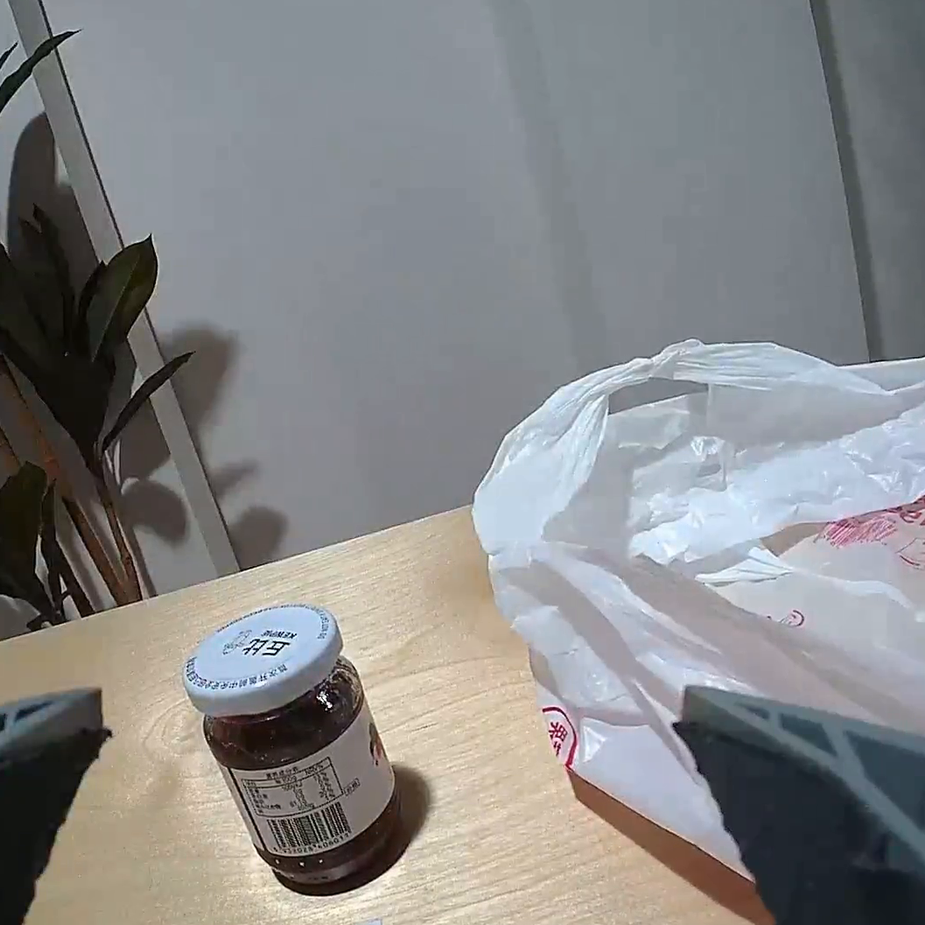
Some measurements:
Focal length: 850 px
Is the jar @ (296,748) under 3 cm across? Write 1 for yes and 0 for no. 0
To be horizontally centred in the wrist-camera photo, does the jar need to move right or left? right
